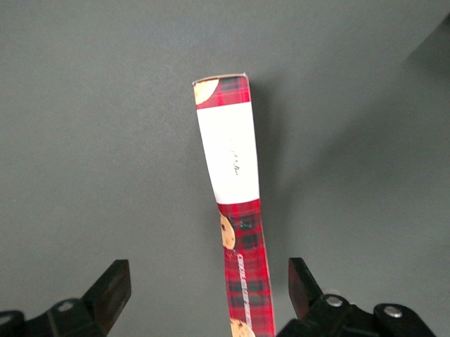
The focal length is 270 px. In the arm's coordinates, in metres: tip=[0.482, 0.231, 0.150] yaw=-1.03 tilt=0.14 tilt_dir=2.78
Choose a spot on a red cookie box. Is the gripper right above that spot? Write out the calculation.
Red cookie box: at (234, 210)
Going straight down, the gripper lands at: (221, 213)
Offset right in the picture ~ 0.011 m
Offset up in the picture ~ 0.005 m
Picture right, in the arm's axes = (cos(yaw), sin(yaw)) = (cos(-1.03), sin(-1.03)) = (0.515, -0.857)
Picture up, in the arm's axes = (-sin(yaw), cos(yaw)) = (0.857, 0.515)
Move = offset right * picture right + offset up * picture up = 0.011 * (0.515, -0.857) + 0.005 * (0.857, 0.515) = (0.010, -0.007) m
Goal = tip + move = (0.482, 0.231) + (0.010, -0.007) = (0.492, 0.224) m
Length of the move = sqrt(0.010**2 + (-0.007)**2) = 0.012 m
Lined up (within 0.02 m)? 0.012 < 0.02, so yes
